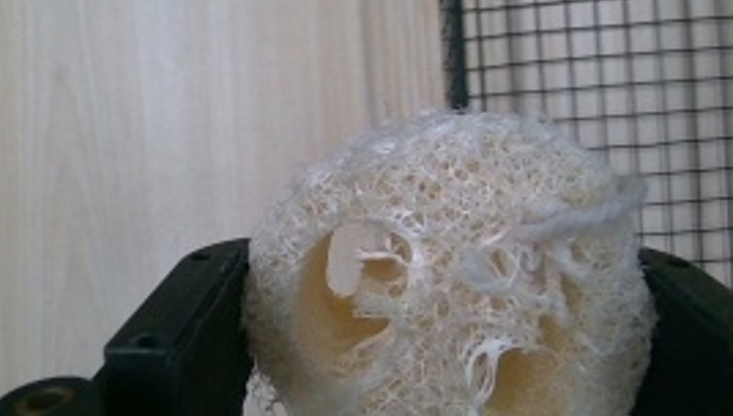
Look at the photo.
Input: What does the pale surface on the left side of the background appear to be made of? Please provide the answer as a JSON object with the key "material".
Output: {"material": "wood"}
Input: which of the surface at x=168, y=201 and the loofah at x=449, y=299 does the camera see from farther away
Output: surface at x=168, y=201
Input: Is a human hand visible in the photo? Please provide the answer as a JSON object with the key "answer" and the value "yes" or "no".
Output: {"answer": "no"}
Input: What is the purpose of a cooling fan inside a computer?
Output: A cooling fan moves air through the computer to carry heat away from its components.
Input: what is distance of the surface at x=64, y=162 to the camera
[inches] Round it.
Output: 11
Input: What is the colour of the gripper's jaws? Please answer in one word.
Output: Black
